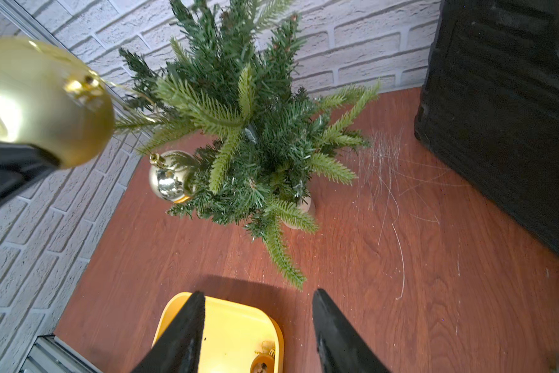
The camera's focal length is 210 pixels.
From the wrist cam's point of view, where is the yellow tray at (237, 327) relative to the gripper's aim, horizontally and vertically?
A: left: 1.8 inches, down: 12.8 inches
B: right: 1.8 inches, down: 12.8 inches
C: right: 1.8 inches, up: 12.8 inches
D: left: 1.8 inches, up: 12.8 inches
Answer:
A
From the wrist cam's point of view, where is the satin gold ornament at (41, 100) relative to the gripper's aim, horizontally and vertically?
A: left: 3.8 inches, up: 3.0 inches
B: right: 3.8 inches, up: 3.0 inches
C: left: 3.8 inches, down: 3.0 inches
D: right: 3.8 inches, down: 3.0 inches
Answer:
A
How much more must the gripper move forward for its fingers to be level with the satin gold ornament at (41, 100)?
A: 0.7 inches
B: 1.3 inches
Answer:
B
